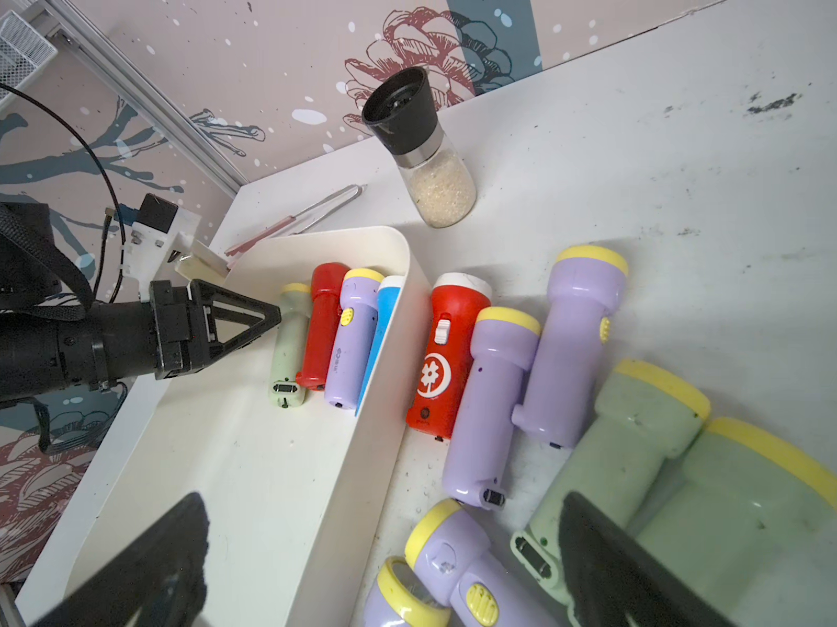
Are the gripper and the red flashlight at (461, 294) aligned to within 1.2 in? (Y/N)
N
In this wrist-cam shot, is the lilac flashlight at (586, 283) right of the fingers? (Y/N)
Y
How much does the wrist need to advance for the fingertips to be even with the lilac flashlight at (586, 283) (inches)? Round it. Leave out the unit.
6
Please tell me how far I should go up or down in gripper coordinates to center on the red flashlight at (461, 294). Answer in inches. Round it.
down 1
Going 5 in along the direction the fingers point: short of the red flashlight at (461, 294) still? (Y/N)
Y
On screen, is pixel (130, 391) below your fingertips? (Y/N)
N
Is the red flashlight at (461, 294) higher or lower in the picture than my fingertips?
higher
